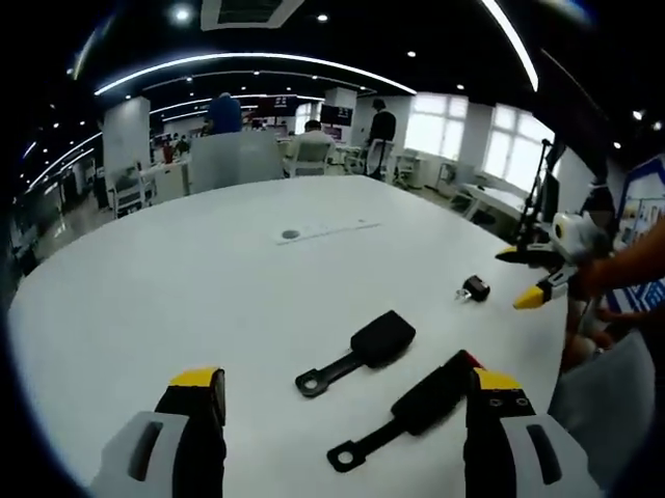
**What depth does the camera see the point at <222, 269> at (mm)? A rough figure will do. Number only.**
373

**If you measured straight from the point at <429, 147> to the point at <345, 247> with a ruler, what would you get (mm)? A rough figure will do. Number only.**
4783

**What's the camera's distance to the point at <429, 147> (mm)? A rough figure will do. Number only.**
4064

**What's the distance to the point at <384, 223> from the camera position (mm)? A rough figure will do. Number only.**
625

